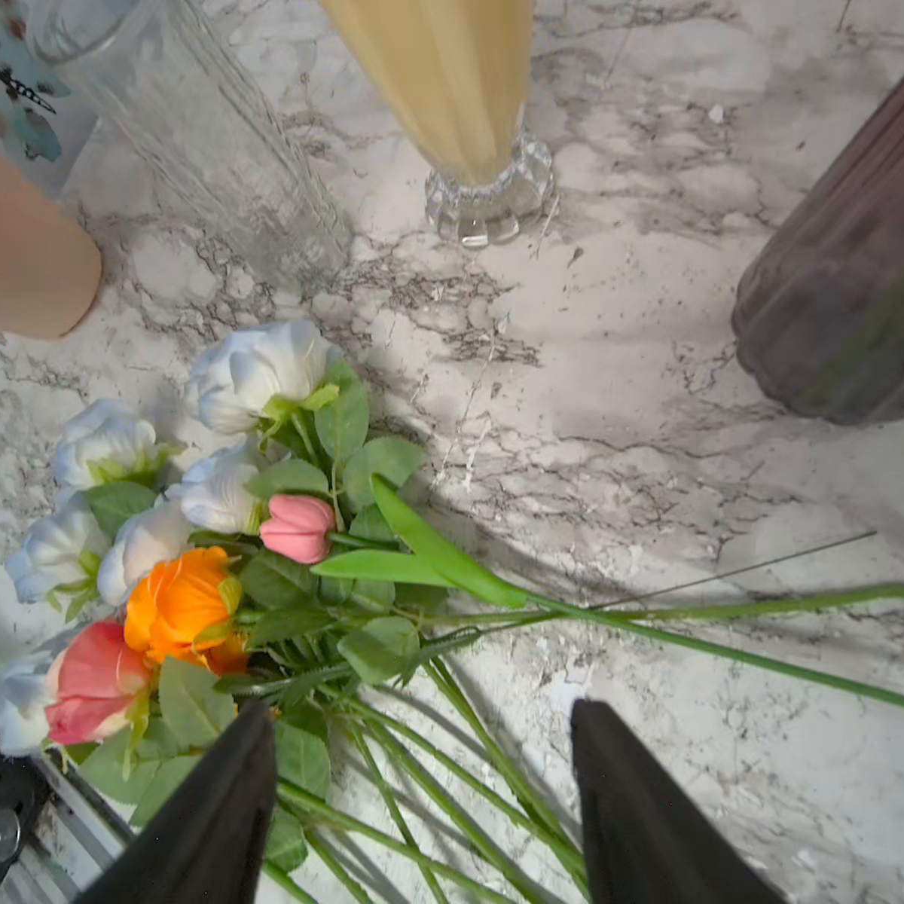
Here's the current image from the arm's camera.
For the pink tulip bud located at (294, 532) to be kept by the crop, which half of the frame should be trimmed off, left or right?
right
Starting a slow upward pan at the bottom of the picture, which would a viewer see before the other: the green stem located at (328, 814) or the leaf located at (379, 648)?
the green stem
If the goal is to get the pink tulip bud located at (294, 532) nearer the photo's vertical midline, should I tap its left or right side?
left
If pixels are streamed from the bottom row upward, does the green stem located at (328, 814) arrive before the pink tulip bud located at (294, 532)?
yes
